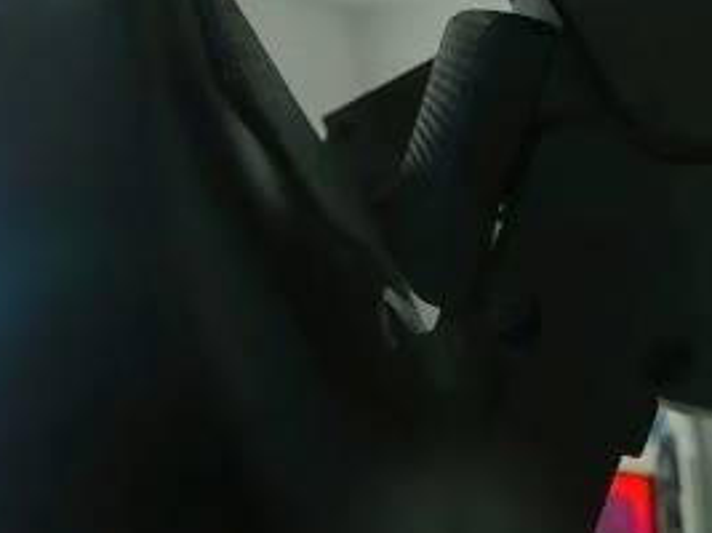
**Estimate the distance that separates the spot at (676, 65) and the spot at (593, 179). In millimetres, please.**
13 mm.

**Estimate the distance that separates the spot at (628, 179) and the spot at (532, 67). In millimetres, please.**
14 mm.

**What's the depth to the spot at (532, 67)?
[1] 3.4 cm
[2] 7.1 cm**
[2] 7.1 cm

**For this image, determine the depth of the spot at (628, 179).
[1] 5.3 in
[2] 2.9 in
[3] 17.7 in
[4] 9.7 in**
[2] 2.9 in

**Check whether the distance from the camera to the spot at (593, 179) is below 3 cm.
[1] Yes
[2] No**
[2] No

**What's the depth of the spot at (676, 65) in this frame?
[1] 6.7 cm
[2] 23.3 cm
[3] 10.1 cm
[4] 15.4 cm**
[1] 6.7 cm

